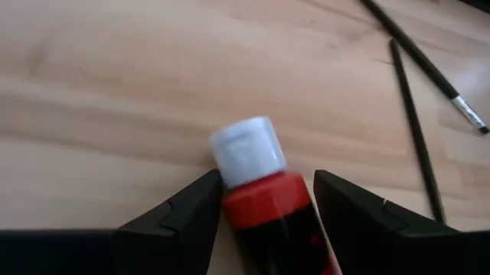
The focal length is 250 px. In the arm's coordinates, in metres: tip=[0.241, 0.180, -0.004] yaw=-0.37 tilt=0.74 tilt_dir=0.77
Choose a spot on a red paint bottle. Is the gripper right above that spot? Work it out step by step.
Red paint bottle: pixel (263, 200)
Spot straight below the gripper: (269, 182)
Error right in the picture ≈ -0.009 m
Error up in the picture ≈ -0.009 m
Picture right, in the arm's axes = (cos(yaw), sin(yaw)) = (cos(-0.37), sin(-0.37)) = (0.932, -0.362)
Picture up, in the arm's axes = (-sin(yaw), cos(yaw)) = (0.362, 0.932)
Move = error right × picture right + error up × picture up = -0.009 × (0.932, -0.362) + (-0.009) × (0.362, 0.932) = (-0.012, -0.005) m
Target = tip + move = (0.241, 0.180) + (-0.012, -0.005) = (0.229, 0.175) m
Distance to move = √((-0.012)² + (-0.005)²) = 0.013 m
Lined up (within 0.02 m)? 0.013 < 0.02, so yes
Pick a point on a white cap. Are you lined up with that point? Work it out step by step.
White cap: pixel (244, 150)
Spot straight below the gripper: (269, 182)
Error right in the picture ≈ -0.017 m
Error up in the picture ≈ 0.010 m
Picture right, in the arm's axes = (cos(yaw), sin(yaw)) = (cos(-0.37), sin(-0.37)) = (0.932, -0.362)
Picture up, in the arm's axes = (-sin(yaw), cos(yaw)) = (0.362, 0.932)
Move = error right × picture right + error up × picture up = -0.017 × (0.932, -0.362) + 0.010 × (0.362, 0.932) = (-0.012, 0.015) m
Target = tip + move = (0.241, 0.180) + (-0.012, 0.015) = (0.229, 0.195) m
Distance to move = √((-0.012)² + 0.015²) = 0.019 m
Lined up (within 0.02 m)? 0.019 < 0.02, so yes
